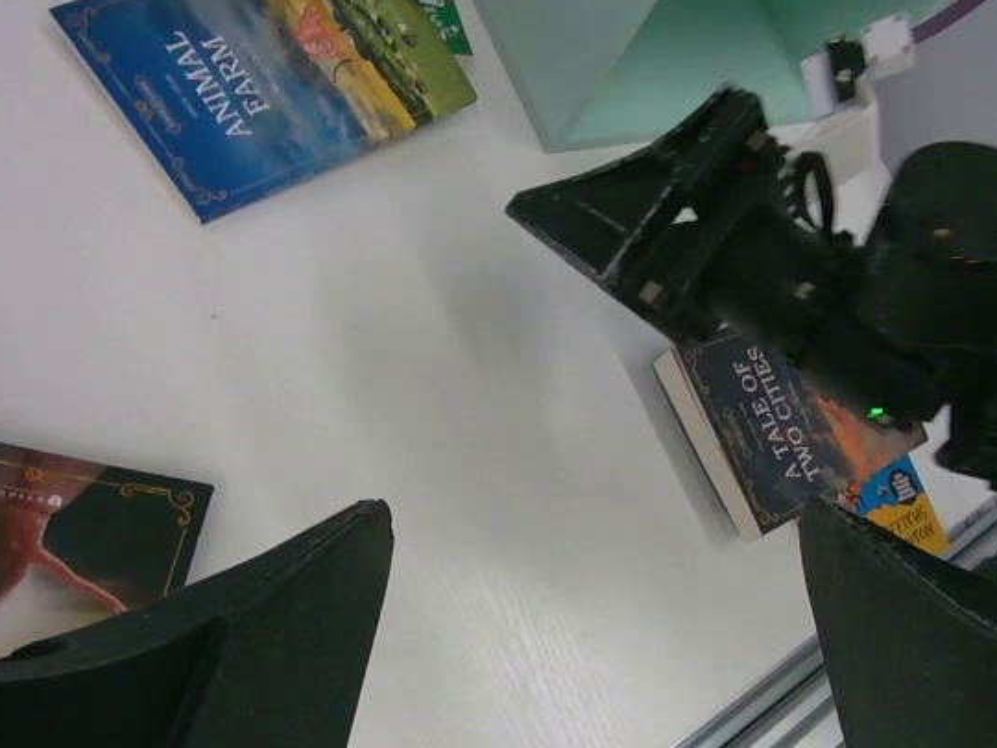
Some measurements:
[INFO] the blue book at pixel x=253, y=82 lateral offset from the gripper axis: left by 21.6 cm
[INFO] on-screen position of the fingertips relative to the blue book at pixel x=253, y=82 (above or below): below
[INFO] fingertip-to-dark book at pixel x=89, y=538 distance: 30.3 cm
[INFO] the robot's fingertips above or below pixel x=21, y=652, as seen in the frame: above
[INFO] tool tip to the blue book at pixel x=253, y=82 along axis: 37.1 cm
